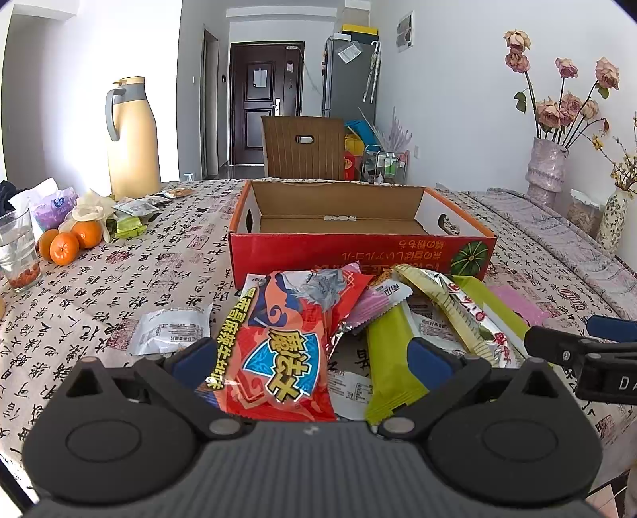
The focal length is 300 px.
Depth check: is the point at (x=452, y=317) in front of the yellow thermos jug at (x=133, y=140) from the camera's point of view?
Yes.
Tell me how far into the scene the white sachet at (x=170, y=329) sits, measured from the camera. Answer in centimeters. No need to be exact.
Around 24 centimeters.
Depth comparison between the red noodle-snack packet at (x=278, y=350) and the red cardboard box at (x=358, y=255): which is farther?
The red cardboard box, I'd say.
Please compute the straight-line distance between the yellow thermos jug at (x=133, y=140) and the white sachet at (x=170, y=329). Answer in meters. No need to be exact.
Just about 0.55 meters.
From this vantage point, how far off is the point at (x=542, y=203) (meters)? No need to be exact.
I'd estimate 0.68 meters.
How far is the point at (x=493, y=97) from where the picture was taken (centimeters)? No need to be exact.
About 100 centimeters from the camera.
